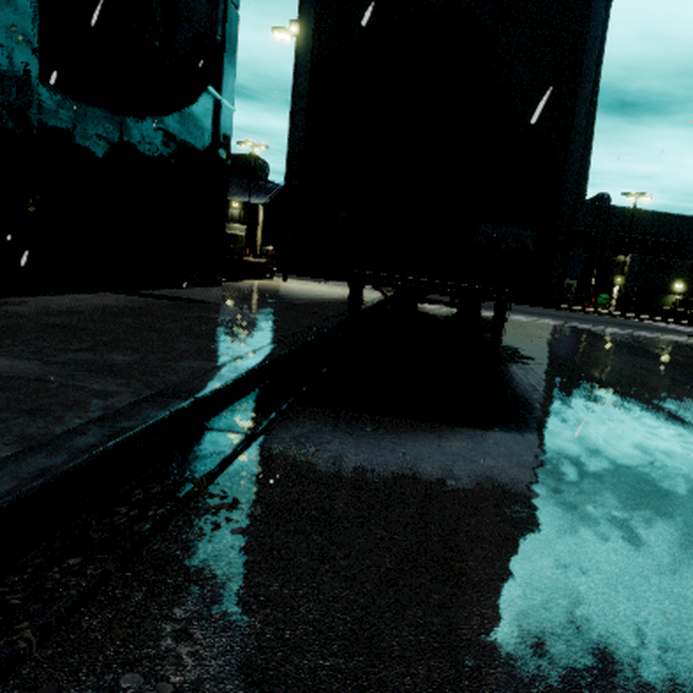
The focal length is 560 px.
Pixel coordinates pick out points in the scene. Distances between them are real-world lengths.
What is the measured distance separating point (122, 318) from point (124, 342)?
6.61 ft

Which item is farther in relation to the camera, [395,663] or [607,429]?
[607,429]

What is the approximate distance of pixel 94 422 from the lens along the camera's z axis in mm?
3428

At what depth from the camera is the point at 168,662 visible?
6.24 ft

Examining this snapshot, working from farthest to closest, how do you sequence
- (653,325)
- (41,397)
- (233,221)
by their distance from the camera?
(233,221)
(653,325)
(41,397)

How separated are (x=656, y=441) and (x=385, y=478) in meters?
3.24

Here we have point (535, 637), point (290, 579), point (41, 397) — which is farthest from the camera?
point (41, 397)

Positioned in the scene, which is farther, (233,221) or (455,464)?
(233,221)

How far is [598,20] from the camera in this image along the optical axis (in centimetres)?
464

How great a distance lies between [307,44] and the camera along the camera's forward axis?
5107 mm

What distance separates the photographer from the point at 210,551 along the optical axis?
2629mm

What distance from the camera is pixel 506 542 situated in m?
2.88

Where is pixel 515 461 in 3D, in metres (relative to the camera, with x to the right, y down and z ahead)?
(1.34, 0.91, 4.26)

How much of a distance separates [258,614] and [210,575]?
348 millimetres

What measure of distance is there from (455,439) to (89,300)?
721 cm

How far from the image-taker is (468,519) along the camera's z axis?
3.13 metres

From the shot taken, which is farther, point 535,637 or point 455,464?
point 455,464

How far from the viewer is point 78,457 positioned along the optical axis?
2869 mm

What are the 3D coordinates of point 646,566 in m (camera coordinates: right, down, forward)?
(1.56, 1.15, 2.69)

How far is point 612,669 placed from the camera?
1911 mm

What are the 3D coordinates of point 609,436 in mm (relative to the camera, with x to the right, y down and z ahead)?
(2630, 905, 5269)

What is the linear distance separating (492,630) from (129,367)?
3895 mm

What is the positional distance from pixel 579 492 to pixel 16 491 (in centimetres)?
319
